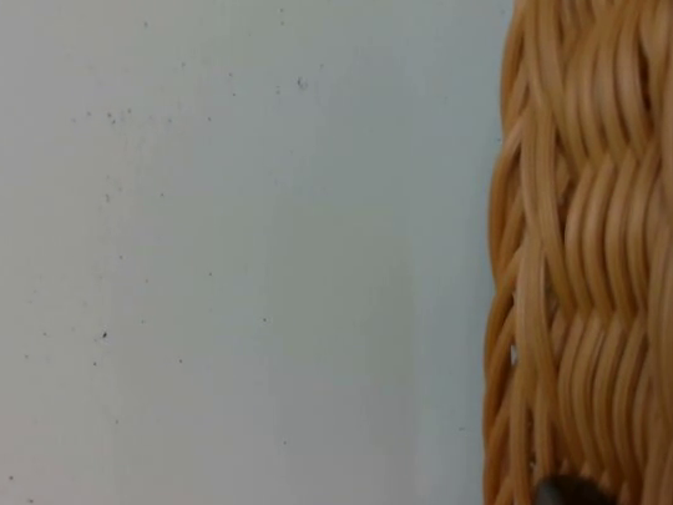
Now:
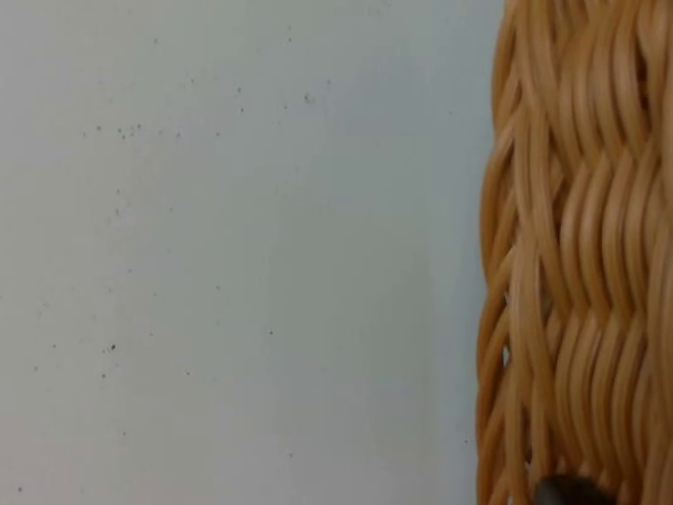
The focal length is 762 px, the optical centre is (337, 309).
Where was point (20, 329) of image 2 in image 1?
[10, 317]
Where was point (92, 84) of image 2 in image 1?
[82, 68]
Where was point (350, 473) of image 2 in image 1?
[346, 463]
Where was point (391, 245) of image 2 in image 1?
[386, 233]
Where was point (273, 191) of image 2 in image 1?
[266, 178]
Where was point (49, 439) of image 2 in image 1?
[40, 428]
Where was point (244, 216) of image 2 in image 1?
[237, 203]
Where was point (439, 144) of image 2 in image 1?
[434, 131]
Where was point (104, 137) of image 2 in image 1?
[94, 123]
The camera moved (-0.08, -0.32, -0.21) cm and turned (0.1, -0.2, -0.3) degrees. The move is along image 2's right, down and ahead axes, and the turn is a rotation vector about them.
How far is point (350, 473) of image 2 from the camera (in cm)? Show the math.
Same point in image 1: (346, 463)
Lens distortion: small
Without the rotation = (346, 463) rotated by (-0.1, 0.2, 0.3) degrees = (348, 464)
Shift in y = 464 - 473 = -9 px, too small to triangulate
Depth ≈ 23.9 cm
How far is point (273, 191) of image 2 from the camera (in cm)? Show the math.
Same point in image 1: (266, 178)
Lens distortion: small
Without the rotation = (266, 178) rotated by (-0.1, 0.2, 0.3) degrees = (269, 179)
Shift in y = 179 - 191 = -12 px
Pixels from centre = 179 - 309 = -130 px
Depth = (focal length * move down - pixels from centre * move ahead) / shift = (762 * (-0.32) - (-130) * (-0.21)) / (-12) = (-243.84 - 27.3) / (-12) = -271.14 / (-12) = 22.6 cm
